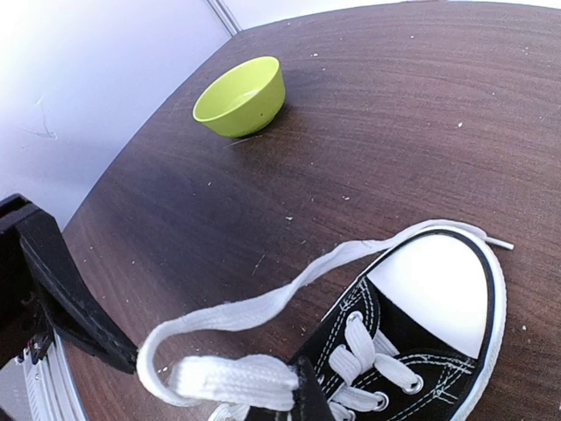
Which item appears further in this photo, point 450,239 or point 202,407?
point 202,407

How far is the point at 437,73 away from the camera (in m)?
0.25

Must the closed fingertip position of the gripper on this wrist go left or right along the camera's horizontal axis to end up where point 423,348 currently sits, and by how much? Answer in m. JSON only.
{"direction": "right", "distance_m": 0.057}

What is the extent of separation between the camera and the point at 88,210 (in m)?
0.47

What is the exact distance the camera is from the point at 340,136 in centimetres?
26.0

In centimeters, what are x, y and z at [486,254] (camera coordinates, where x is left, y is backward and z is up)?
(-9.4, -11.5, -2.1)

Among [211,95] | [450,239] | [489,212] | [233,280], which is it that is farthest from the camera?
[211,95]

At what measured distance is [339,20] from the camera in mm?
428

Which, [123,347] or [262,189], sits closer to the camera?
[123,347]

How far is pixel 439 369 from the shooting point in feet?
0.33

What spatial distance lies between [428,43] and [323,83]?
5.48 inches

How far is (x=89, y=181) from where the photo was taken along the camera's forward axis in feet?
1.77

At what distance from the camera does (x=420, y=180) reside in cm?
19.7

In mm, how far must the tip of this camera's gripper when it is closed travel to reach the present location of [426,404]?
64

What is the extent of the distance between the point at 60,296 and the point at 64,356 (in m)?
0.31

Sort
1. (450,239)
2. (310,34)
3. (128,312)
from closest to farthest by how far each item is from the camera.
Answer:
(450,239) < (128,312) < (310,34)

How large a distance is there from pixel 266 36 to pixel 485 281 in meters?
0.59

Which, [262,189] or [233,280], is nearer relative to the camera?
[233,280]

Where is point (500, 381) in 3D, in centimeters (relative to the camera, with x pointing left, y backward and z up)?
(-10.9, -10.6, -8.7)

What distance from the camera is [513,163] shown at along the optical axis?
0.541ft

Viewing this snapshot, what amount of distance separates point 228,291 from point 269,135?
0.17 metres

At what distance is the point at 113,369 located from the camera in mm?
228

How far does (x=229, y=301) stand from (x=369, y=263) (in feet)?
0.35

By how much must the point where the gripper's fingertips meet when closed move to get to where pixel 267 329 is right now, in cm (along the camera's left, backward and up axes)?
(1.3, -9.6, -2.6)

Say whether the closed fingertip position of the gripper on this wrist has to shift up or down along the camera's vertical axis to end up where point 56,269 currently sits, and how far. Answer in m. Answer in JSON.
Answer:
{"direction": "up", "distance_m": 0.030}

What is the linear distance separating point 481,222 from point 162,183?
1.171 feet

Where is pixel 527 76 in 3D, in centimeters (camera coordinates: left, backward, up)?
(-22.5, -19.3, 12.3)
